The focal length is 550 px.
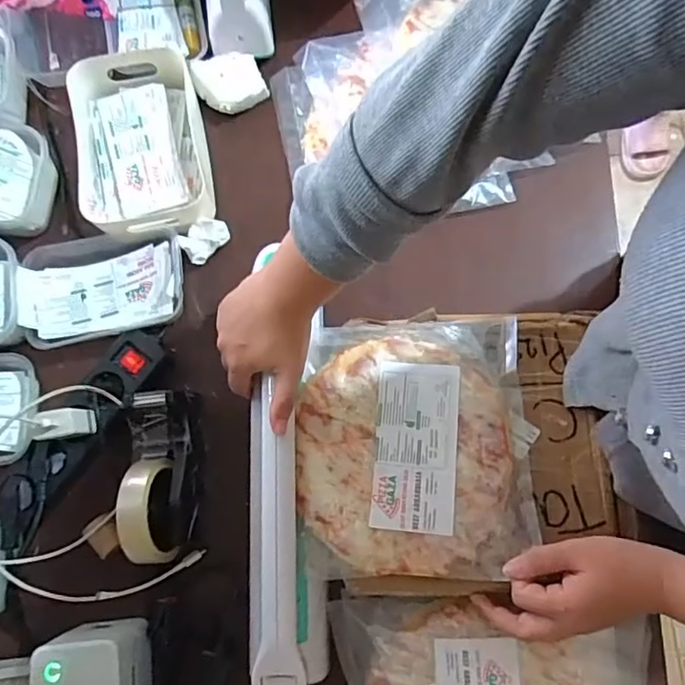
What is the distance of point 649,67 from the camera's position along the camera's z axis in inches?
8.15

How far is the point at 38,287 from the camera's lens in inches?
24.02

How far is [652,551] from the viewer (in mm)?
426

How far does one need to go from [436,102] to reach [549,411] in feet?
1.054

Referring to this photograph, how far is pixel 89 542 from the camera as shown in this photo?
0.554m

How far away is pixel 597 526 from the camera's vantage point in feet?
1.539

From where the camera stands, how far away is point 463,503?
46.8cm

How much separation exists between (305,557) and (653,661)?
0.380 metres

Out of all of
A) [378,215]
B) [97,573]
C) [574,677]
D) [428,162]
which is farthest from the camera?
[97,573]

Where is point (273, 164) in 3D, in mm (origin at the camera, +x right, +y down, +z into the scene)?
(-90, -232, 730)

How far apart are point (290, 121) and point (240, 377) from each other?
0.352 meters

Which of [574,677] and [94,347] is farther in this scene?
[94,347]

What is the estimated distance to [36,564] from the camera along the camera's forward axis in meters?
0.514

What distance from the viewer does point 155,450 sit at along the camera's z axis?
0.543 m

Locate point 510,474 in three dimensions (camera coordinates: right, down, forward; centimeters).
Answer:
(14.5, 11.4, 47.5)

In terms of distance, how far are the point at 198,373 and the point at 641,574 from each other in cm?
45.3

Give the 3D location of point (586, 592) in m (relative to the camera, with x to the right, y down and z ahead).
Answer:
(0.186, 0.191, 0.417)

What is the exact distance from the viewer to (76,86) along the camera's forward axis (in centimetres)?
65.3

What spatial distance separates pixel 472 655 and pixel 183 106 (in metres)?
0.667

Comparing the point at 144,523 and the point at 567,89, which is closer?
the point at 567,89

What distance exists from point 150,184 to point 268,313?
28.7 cm

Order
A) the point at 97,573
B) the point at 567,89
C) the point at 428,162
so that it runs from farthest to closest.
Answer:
the point at 97,573, the point at 428,162, the point at 567,89

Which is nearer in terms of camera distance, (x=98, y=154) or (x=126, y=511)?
(x=126, y=511)
